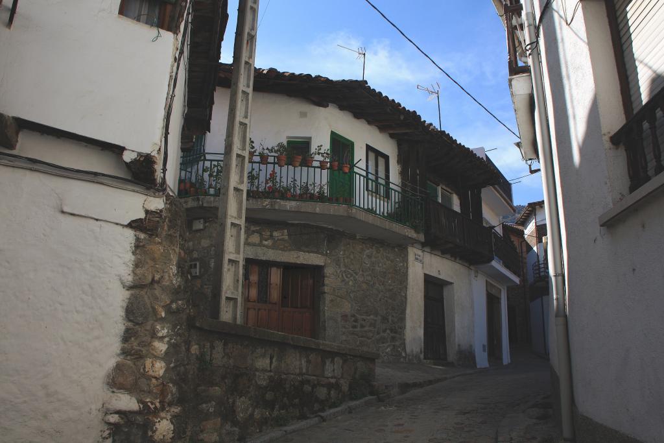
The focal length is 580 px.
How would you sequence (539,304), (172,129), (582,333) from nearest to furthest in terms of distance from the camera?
(582,333) → (172,129) → (539,304)

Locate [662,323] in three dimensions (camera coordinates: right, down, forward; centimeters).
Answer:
(200, 62, 354)

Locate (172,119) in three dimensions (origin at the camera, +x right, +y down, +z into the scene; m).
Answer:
(-1.64, -1.05, 6.01)

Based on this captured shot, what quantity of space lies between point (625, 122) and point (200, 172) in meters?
8.37

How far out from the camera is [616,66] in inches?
190

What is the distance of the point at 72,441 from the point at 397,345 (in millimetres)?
8523

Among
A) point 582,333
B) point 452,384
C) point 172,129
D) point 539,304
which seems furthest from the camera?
point 539,304

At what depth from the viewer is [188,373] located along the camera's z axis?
199 inches

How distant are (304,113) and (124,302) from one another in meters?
8.18

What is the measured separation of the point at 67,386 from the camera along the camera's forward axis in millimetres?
4246

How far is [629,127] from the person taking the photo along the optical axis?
4.25 m

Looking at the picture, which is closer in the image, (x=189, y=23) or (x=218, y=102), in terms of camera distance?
(x=189, y=23)

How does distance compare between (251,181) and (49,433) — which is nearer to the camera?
(49,433)

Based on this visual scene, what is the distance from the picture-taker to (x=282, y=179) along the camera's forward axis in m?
11.4

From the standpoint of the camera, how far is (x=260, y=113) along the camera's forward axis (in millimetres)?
12062

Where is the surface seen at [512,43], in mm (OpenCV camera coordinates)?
(2485, -2445, 8047)

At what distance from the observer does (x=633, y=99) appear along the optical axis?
4652mm

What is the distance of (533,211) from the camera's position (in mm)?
27625

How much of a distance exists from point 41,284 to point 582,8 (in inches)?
194

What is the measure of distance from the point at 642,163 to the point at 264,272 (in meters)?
7.90

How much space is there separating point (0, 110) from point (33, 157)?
0.43 m

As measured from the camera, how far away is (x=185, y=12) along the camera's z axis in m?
5.82

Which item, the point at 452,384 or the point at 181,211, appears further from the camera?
the point at 452,384
